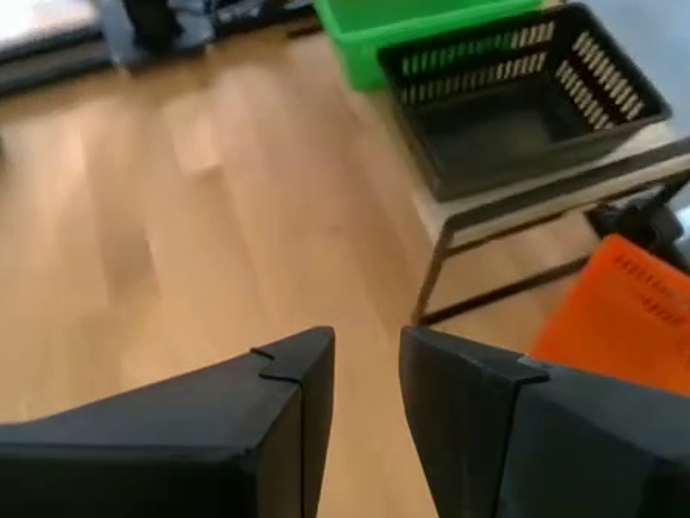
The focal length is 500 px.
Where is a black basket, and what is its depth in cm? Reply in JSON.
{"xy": [526, 96], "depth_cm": 39.6}
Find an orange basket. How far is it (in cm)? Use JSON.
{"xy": [639, 326], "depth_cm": 42.4}
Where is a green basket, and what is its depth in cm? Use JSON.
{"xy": [377, 13], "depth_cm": 44.1}
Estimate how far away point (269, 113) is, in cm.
58.4
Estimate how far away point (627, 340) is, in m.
0.423
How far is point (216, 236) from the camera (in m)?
0.514
